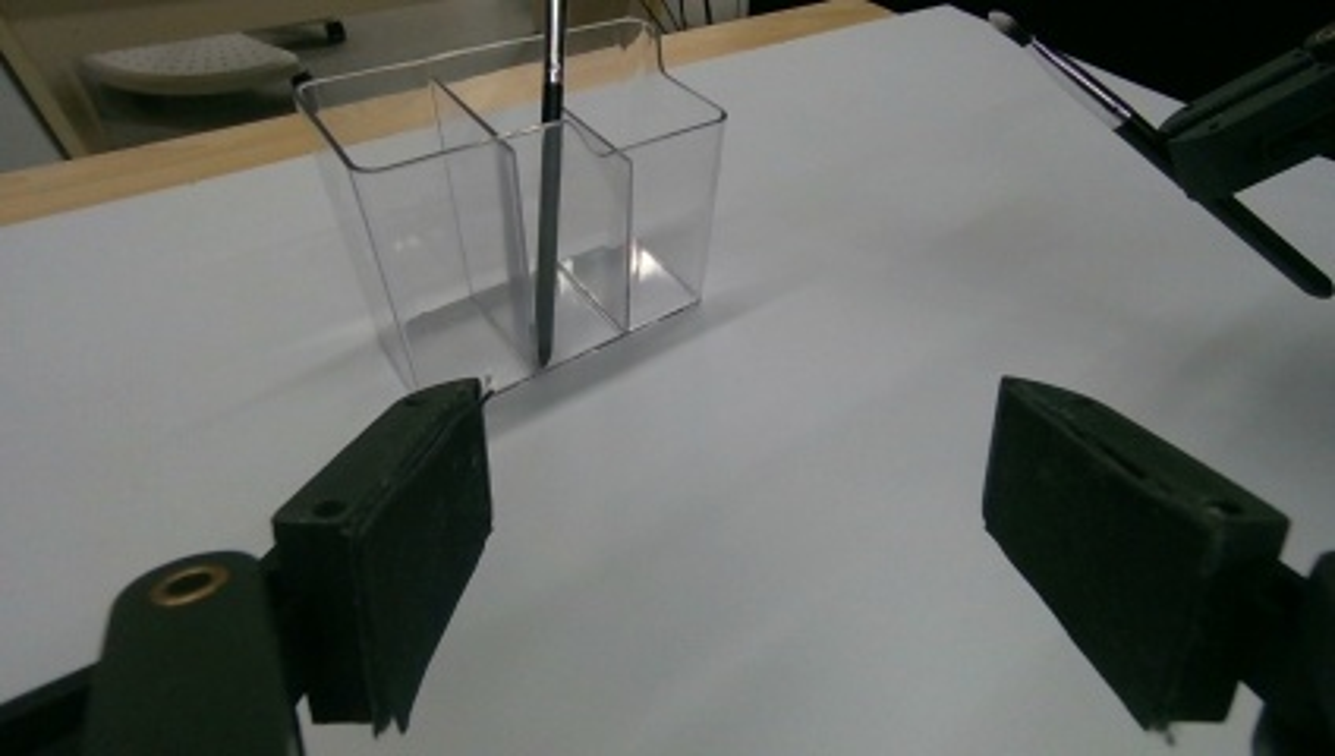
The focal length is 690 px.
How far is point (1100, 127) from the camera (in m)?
0.45
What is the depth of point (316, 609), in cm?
6.5
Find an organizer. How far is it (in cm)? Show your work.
Location: (432, 133)
Opposite edges: (489, 46), (593, 347)
Apparent size = sqrt((593 - 489)**2 + (347 - 46)**2) = 318 px
True size ~ 11.3 cm
Depth = focal length * true size / apparent size = 690 * 11.3 / 318 = 24.5 cm
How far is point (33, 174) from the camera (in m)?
0.37
